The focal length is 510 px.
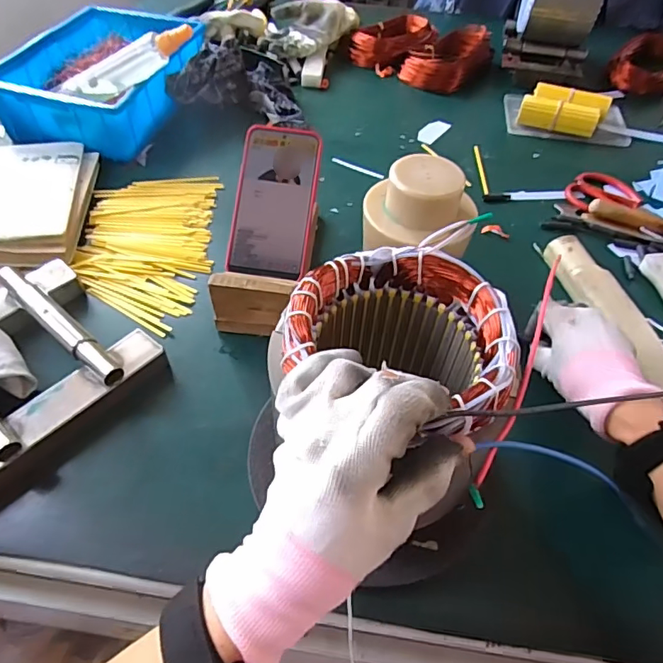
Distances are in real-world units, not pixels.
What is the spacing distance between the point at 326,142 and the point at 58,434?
20.70 inches

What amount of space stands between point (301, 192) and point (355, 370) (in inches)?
12.76

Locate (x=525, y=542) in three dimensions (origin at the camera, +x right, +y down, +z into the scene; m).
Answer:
(0.174, 0.190, 0.457)

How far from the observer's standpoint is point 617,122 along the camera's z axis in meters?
0.774

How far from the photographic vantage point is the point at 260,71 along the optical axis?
0.801 meters

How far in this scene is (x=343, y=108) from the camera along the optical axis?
80.0 cm

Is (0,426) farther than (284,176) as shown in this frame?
No

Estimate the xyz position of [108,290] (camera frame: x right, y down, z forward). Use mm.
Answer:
(-235, -43, 535)

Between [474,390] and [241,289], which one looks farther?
[241,289]

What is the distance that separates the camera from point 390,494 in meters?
0.245

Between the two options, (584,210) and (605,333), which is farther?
(584,210)

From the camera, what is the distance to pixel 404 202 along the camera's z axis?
1.558 ft

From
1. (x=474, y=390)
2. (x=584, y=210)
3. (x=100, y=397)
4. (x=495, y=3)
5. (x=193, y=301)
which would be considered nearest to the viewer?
(x=474, y=390)

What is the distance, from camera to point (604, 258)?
599 mm

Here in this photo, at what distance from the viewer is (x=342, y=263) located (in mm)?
330

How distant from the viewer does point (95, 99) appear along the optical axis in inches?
25.39

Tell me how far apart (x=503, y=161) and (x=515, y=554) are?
0.509 m

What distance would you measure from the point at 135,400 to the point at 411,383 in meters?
0.304

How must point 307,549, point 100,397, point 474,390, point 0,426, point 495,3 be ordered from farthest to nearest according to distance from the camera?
point 495,3
point 100,397
point 0,426
point 474,390
point 307,549

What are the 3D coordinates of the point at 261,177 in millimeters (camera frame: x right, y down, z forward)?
(-74, -162, 537)

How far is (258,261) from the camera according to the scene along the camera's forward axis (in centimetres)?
52.3

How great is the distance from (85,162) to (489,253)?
1.666 feet

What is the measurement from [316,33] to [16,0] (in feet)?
2.626
